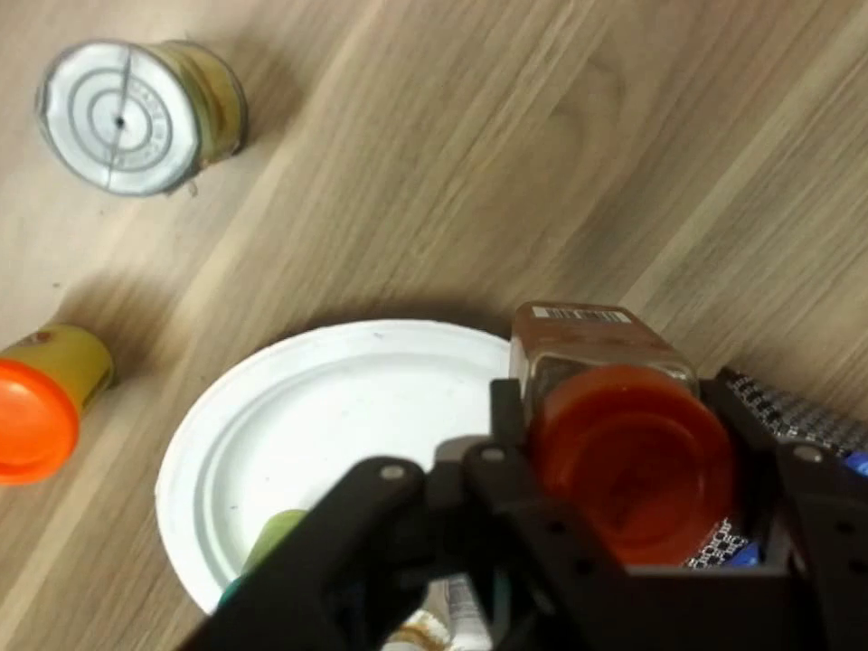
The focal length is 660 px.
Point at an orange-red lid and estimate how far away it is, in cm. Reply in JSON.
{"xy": [633, 457], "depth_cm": 13.7}
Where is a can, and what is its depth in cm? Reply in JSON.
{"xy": [143, 114], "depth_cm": 19.6}
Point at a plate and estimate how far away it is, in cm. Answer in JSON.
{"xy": [363, 390], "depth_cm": 30.8}
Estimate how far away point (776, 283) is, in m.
0.31
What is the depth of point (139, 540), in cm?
33.3
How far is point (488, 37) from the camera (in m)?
0.26
